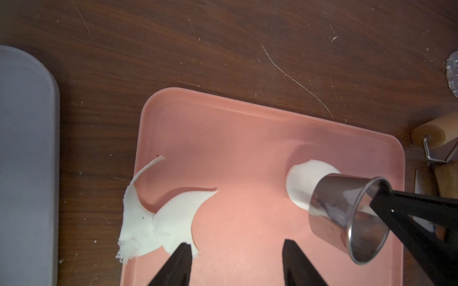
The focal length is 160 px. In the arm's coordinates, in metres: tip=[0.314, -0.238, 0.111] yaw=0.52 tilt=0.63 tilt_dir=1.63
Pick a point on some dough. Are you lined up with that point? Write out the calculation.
Dough: pixel (158, 223)
Where the gripper would land, going straight down: (204, 206)
Offset right in the image ≈ -0.047 m
Offset up in the image ≈ -0.010 m
Image right, in the arm's axes = (cos(yaw), sin(yaw)) = (cos(0.52), sin(0.52)) = (0.868, 0.497)
Image up, in the arm's axes = (-sin(yaw), cos(yaw)) = (-0.497, 0.868)
Move = offset right × image right + offset up × image up = -0.047 × (0.868, 0.497) + (-0.010) × (-0.497, 0.868) = (-0.036, -0.032) m
New position = tip + move = (0.314, -0.238) + (-0.036, -0.032) = (0.278, -0.270) m
Length of the move = √((-0.036)² + (-0.032)²) = 0.048 m
Lined up (within 0.02 m)? 0.048 ≥ 0.02, so no
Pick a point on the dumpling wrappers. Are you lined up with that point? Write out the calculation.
Dumpling wrappers: pixel (305, 183)
Where the gripper would land, going straight down: (204, 206)
Offset right in the image ≈ 0.111 m
Offset up in the image ≈ 0.025 m
Image right, in the arm's axes = (cos(yaw), sin(yaw)) = (cos(0.52), sin(0.52)) = (0.868, 0.497)
Image up, in the arm's axes = (-sin(yaw), cos(yaw)) = (-0.497, 0.868)
Move = offset right × image right + offset up × image up = 0.111 × (0.868, 0.497) + 0.025 × (-0.497, 0.868) = (0.084, 0.077) m
New position = tip + move = (0.314, -0.238) + (0.084, 0.077) = (0.398, -0.161) m
Length of the move = √(0.084² + 0.077²) = 0.114 m
Lined up (within 0.02 m)? 0.114 ≥ 0.02, so no
